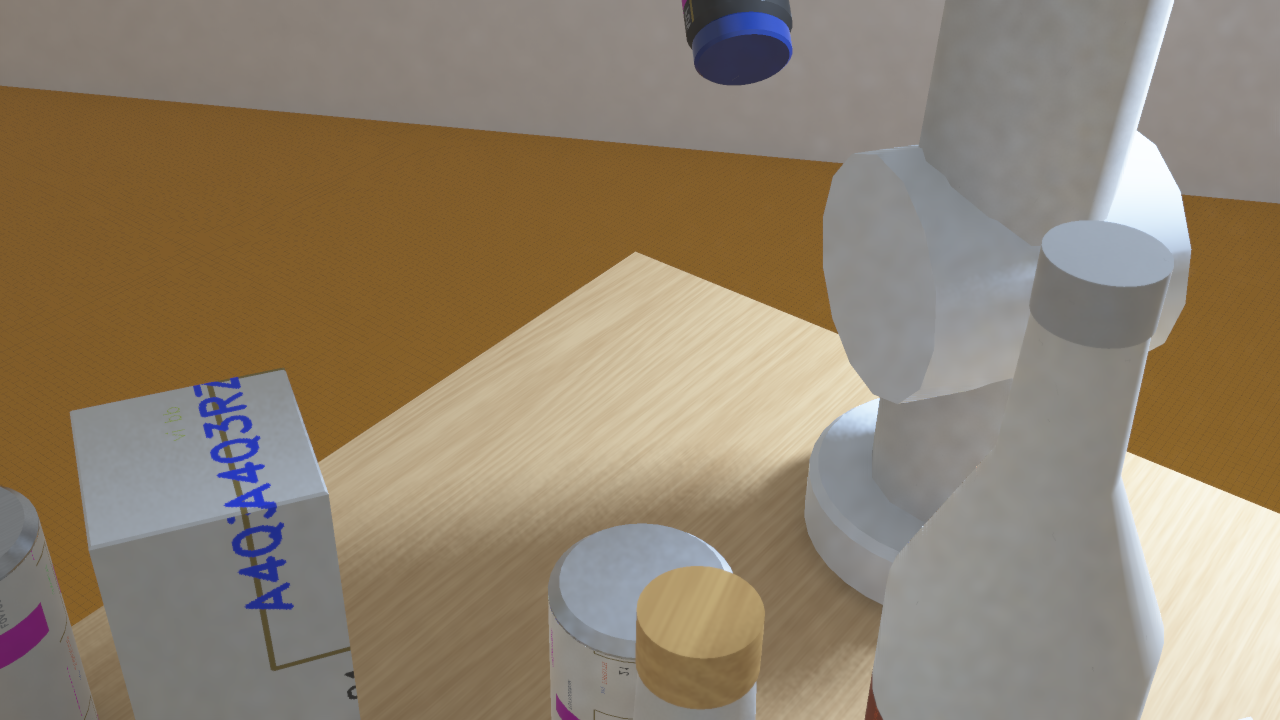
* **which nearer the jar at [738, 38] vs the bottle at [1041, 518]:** bottle
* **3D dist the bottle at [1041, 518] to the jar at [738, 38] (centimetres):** 50.4
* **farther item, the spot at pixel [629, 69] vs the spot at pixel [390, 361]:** spot at pixel [629, 69]
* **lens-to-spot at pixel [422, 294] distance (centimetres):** 221.0
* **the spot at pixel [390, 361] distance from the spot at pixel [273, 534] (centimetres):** 166.5
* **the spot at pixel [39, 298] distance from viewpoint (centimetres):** 218.3
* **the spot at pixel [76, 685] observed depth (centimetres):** 55.7
